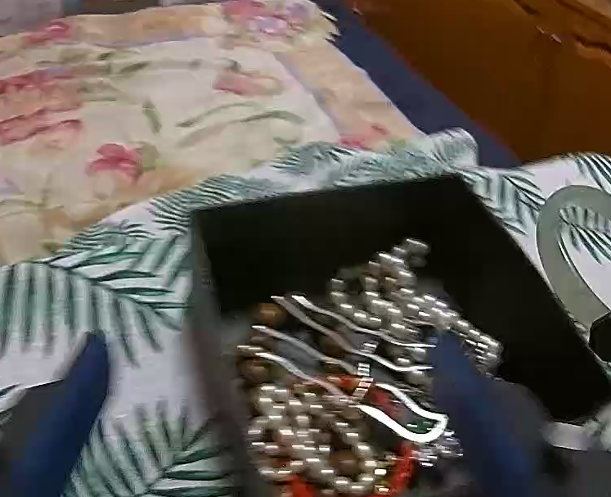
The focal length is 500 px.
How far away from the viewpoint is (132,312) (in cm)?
21.8

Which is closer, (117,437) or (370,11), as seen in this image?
(117,437)

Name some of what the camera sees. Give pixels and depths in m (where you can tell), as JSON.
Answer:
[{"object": "bangle", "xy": [609, 255]}, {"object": "black box", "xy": [536, 345], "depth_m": 0.192}, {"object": "floral bedspread", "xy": [78, 132], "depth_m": 0.779}]

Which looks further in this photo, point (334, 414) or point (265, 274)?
point (265, 274)

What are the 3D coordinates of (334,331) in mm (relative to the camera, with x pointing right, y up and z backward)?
(12, -34, -208)

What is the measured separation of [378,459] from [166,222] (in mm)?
506

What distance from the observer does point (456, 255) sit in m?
0.233

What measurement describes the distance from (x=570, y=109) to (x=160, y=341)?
1.329m

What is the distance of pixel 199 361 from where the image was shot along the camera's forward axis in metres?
0.206

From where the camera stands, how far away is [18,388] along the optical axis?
181 millimetres

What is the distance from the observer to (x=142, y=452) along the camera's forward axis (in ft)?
0.572

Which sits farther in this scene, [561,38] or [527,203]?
[561,38]

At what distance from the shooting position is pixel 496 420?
0.087 meters

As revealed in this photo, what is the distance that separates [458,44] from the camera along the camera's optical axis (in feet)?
4.985

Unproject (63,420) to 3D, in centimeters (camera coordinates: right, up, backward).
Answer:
(-4.4, -3.3, -8.2)

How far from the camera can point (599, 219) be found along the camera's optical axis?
12.26 inches

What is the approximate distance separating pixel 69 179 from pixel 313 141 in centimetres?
39.9

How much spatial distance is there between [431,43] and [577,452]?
1.782 m
